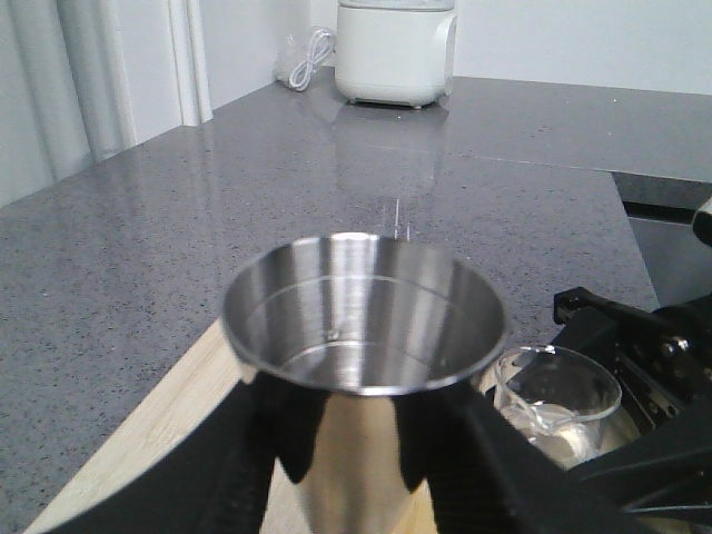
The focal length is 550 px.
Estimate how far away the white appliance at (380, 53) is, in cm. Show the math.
Real size: about 21.0 cm
Edge pixels: (336, 53), (453, 53)
Apparent size = 453 - 336 = 117 px
Depth = focal length * real size / apparent size = 550 * 21.0 / 117 = 98.7 cm
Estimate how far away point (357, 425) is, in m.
0.078
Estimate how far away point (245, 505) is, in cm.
8.5
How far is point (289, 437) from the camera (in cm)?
8.7
